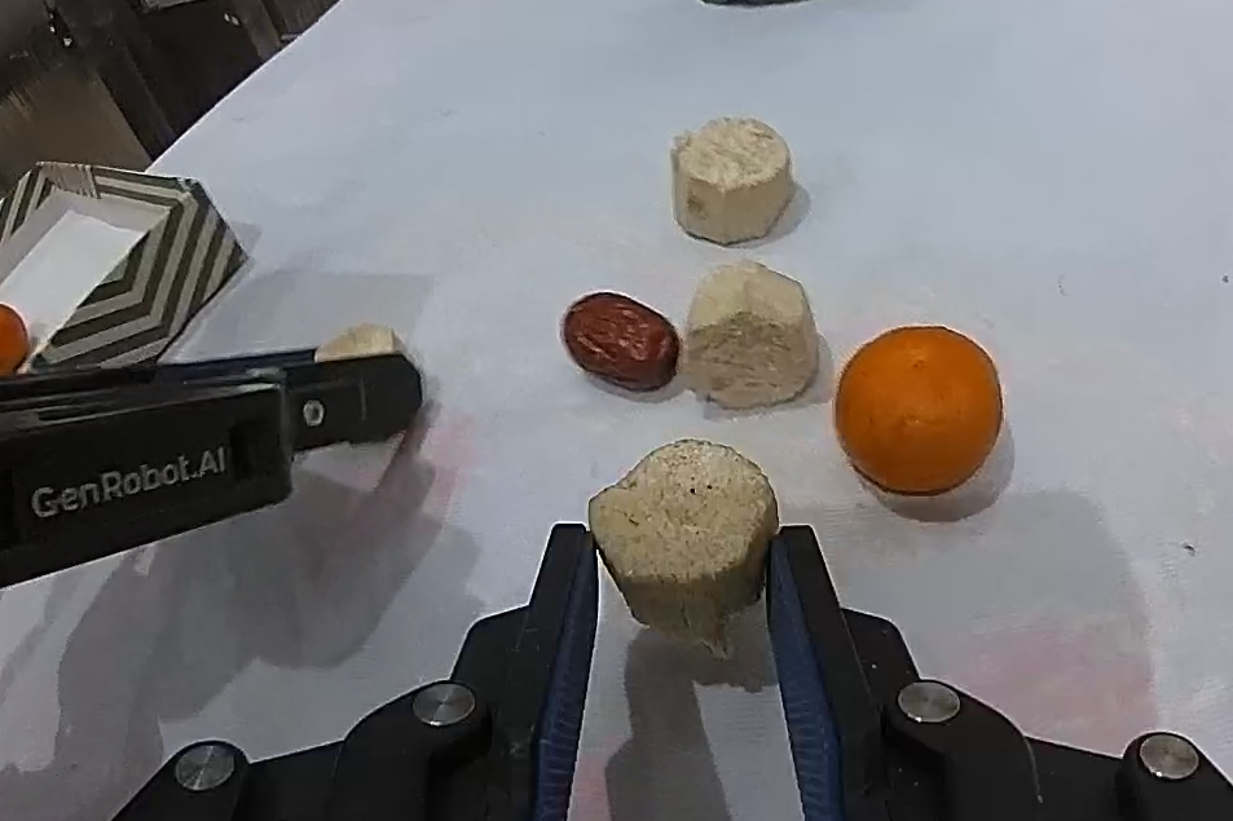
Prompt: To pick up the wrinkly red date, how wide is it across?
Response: about 1.8 cm

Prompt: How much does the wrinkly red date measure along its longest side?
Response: about 2.9 cm

